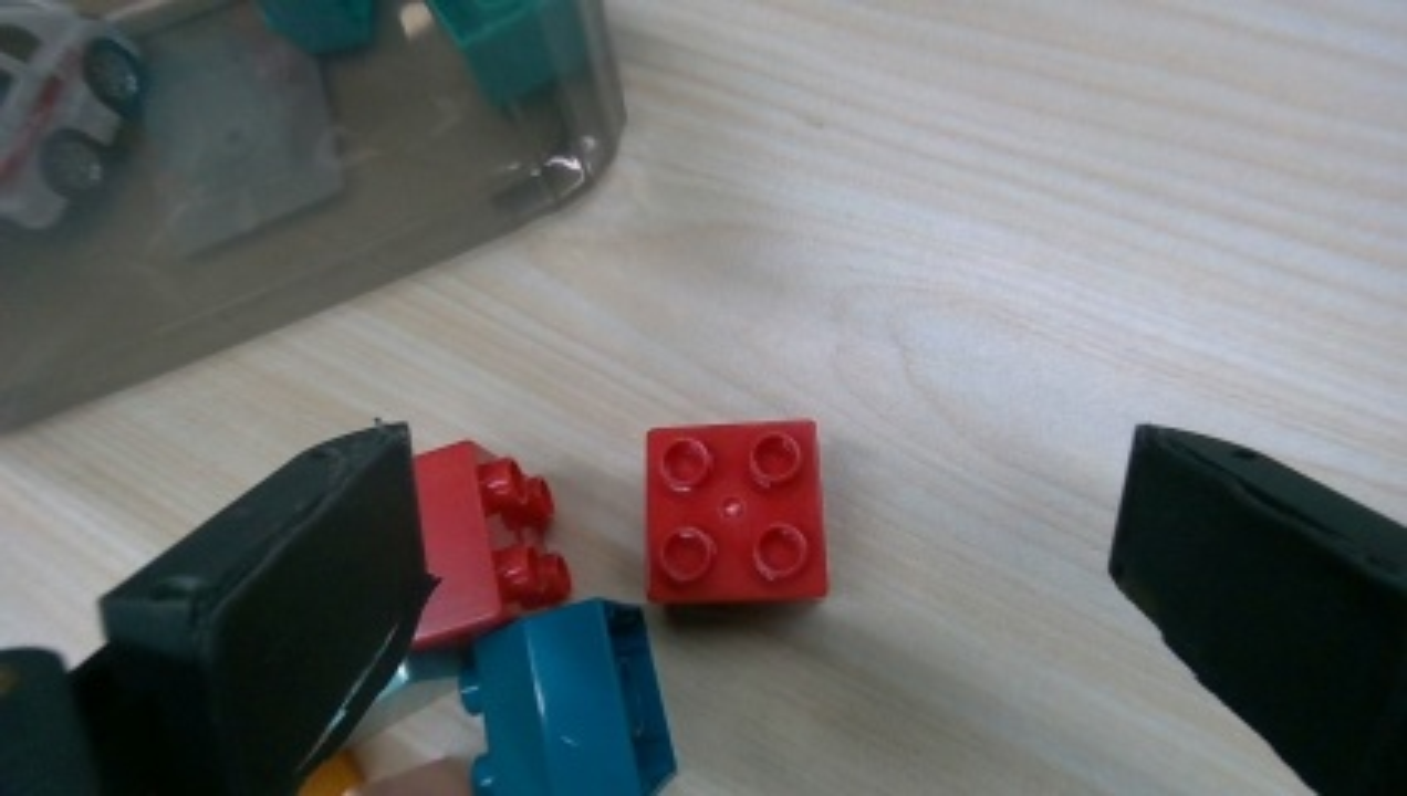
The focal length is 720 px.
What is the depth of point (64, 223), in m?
0.189
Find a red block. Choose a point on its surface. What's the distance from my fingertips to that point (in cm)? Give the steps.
Where the fingertips would meet: at (759, 439), depth ≈ 11.2 cm
Red block: at (735, 535), depth ≈ 12.8 cm
Forward = object depth - fingertip depth = 12.8 - 11.2 = 1.6 cm
Right of the fingertips ≈ -0.3 cm
Down from the fingertips ≈ 1.8 cm
Straight-line distance = sqrt(forward^2 + right^2 + down^2) = sqrt(1.6^2 + (-0.3)^2 + 1.8^2) = 2.4 cm
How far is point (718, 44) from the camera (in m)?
0.187
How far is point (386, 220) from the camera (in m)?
0.180
